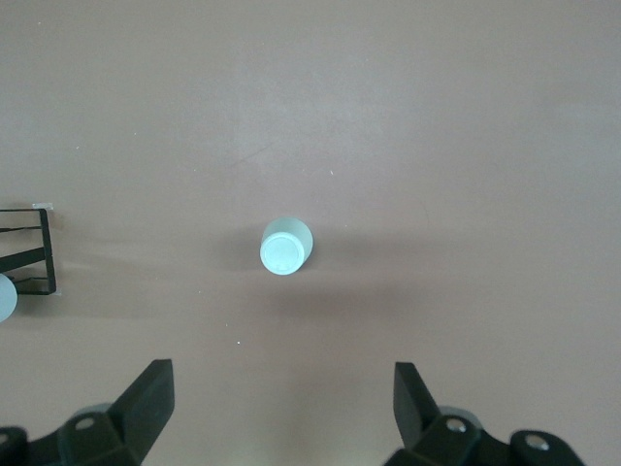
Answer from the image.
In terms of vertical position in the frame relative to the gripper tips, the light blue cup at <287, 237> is further up.
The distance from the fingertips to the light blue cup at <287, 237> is 313 millimeters.
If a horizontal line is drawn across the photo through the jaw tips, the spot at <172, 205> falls above it.
